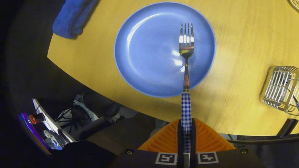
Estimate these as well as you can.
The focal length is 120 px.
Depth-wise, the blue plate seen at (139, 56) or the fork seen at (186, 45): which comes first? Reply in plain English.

Checking the blue plate seen at (139, 56) against the fork seen at (186, 45), the one with less depth is the fork.

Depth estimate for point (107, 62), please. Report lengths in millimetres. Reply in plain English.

The distance between the lens and point (107, 62) is 295 mm.

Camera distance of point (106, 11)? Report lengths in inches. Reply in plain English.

In camera coordinates, point (106, 11) has a depth of 11.0 in.

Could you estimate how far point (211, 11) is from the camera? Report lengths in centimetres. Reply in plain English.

Point (211, 11) has a depth from the camera of 19.9 cm.

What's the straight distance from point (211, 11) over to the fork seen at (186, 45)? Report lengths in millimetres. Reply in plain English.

The fork seen at (186, 45) lies at a distance from point (211, 11) of about 142 mm.

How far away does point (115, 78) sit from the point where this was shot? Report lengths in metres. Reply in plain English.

In this image, the depth of point (115, 78) is roughly 0.295 m.

